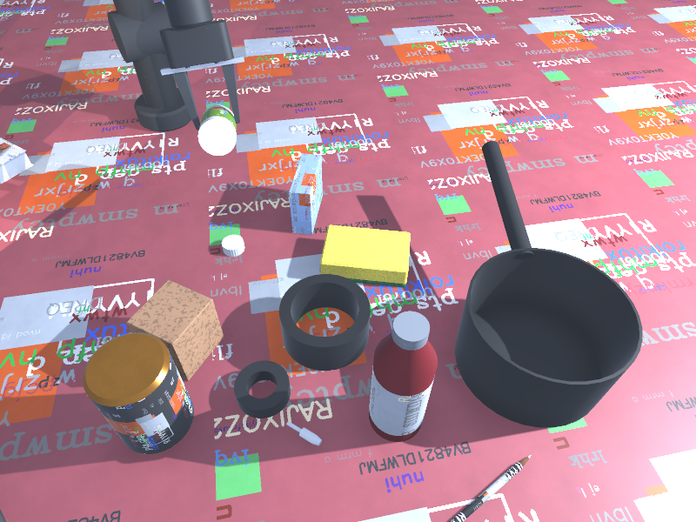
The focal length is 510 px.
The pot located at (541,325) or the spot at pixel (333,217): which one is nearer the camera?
pot located at (541,325)
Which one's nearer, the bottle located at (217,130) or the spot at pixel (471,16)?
bottle located at (217,130)
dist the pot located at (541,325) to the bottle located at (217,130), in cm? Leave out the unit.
44.6
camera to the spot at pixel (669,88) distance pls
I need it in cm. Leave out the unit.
100.2
